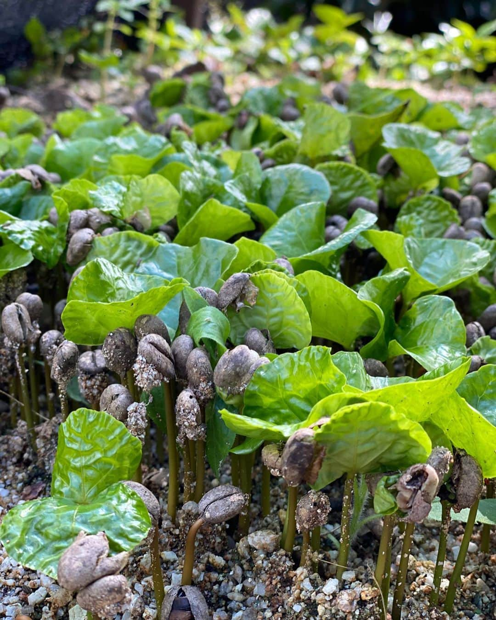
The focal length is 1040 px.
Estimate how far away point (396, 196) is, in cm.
44.4
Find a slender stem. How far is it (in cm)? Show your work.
Position in the image: (171, 453)
Edges: (167, 383), (173, 521)
Size in pixels = √((173 − 167)² + (521 − 383)²) = 138 px
True size ≈ 4.0 cm
Depth = focal length × true size / size in pixels = 1040 × 4.0 / 138 = 30.1 cm
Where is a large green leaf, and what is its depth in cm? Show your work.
Position in the image: (428, 261)
Edges: (364, 236), (479, 269)
Size in pixels = √((479 − 364)² + (269 − 236)²) = 120 px
True size ≈ 4.1 cm
Depth = focal length × true size / size in pixels = 1040 × 4.1 / 120 = 35.5 cm
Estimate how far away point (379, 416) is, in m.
0.25
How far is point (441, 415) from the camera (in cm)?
27.2
